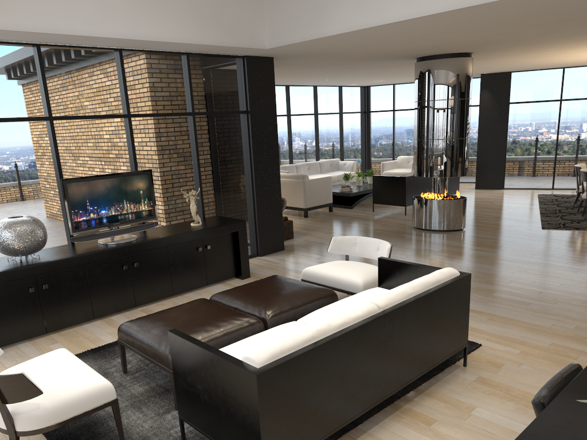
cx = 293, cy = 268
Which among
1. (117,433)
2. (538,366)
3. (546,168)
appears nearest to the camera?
(117,433)

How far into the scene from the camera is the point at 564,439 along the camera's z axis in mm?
1279

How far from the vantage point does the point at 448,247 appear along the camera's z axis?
7352 mm

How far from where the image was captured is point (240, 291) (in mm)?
4409

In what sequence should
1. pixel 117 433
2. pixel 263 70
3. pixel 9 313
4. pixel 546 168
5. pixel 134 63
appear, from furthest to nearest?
1. pixel 546 168
2. pixel 263 70
3. pixel 134 63
4. pixel 9 313
5. pixel 117 433

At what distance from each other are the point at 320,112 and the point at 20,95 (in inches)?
370

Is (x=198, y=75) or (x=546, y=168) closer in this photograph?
(x=198, y=75)

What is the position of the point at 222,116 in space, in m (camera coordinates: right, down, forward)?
(-0.94, -2.00, 6.65)

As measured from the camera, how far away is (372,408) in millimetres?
3363

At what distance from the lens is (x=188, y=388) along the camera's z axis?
290 centimetres

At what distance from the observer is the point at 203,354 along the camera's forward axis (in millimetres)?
2685

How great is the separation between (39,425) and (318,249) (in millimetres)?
5272

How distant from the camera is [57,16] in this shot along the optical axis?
14.8 ft

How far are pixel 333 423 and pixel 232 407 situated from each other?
0.61 metres

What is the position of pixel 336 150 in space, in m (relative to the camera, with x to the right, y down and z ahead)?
(1.20, -3.27, 14.08)

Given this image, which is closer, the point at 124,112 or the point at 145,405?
the point at 145,405

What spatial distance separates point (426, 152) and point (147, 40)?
4.72m

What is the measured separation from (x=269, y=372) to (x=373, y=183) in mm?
8341

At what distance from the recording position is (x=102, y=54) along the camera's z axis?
5474 mm

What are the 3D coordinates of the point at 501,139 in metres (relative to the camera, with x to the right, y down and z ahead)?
(5.02, -3.11, 12.19)

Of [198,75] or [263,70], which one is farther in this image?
[263,70]

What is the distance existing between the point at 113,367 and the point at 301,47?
171 inches

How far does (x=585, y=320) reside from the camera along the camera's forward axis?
461cm
